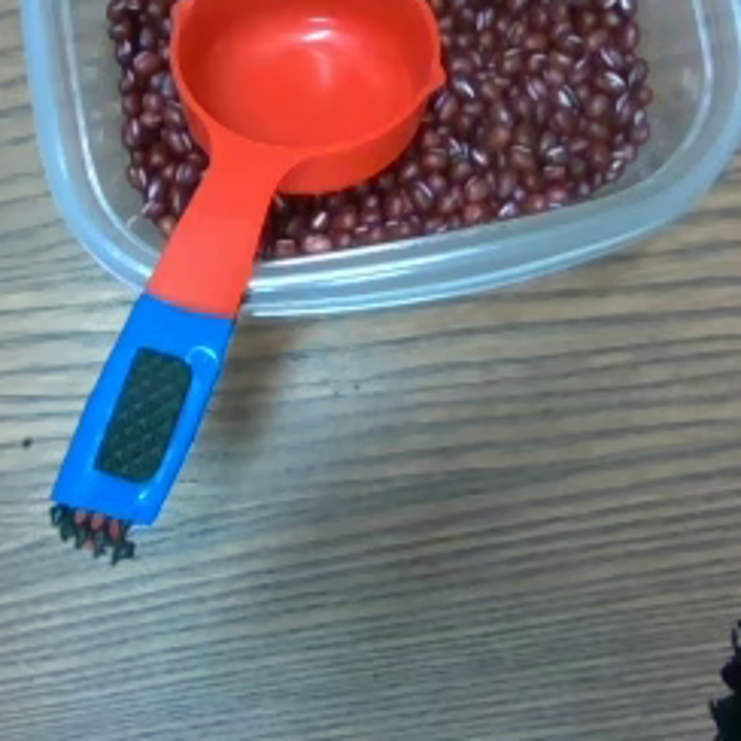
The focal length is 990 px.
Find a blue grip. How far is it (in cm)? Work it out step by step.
Location: (165, 359)
Edge pixels: (105, 511), (182, 310)
Apparent size = √((182 - 105)² + (511 - 310)²) = 215 px
True size ≈ 4.3 cm
Depth = focal length × true size / apparent size = 990 × 4.3 / 215 = 19.8 cm
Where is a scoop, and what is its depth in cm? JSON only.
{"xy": [308, 65], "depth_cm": 26.1}
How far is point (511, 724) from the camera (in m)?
0.272
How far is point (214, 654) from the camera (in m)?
0.280
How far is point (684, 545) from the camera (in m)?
0.272
